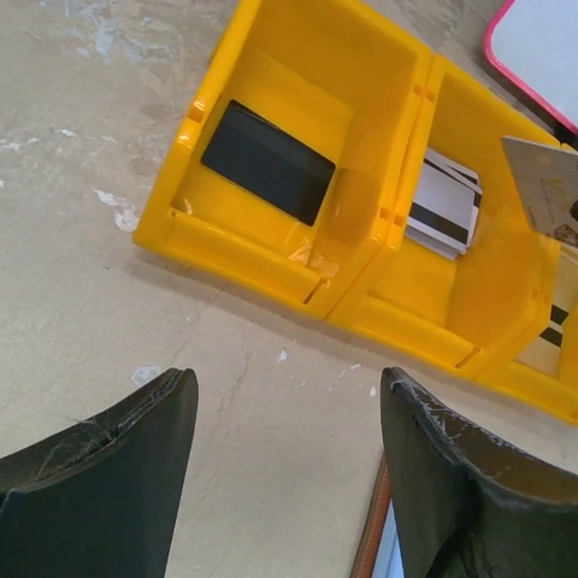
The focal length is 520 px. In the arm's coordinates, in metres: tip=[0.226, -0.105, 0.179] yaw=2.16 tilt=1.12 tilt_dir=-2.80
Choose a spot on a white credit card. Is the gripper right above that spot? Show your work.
White credit card: at (552, 175)
Spot straight below the gripper: (163, 396)
Offset right in the image ≈ 0.174 m
Offset up in the image ≈ 0.118 m
Image right, in the arm's axes = (cos(yaw), sin(yaw)) = (cos(2.16), sin(2.16)) = (-0.556, 0.831)
Image up, in the arm's axes = (-sin(yaw), cos(yaw)) = (-0.831, -0.556)
Move = offset right × image right + offset up × image up = 0.174 × (-0.556, 0.831) + 0.118 × (-0.831, -0.556) = (-0.195, 0.079) m
New position = tip + move = (0.226, -0.105) + (-0.195, 0.079) = (0.031, -0.026) m
Distance to move = √((-0.195)² + 0.079²) = 0.210 m
Lined up (within 0.02 m)? 0.210 ≥ 0.02, so no
